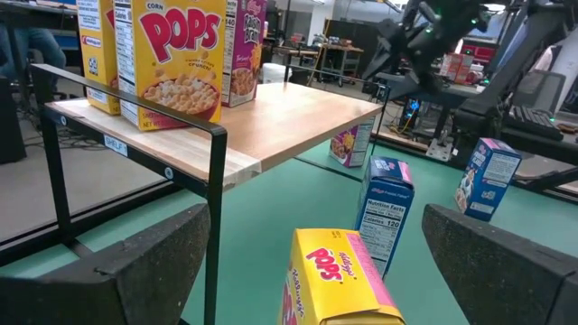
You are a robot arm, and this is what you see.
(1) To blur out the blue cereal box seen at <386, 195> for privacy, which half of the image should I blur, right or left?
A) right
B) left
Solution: A)
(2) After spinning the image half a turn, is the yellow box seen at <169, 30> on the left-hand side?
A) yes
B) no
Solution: B)
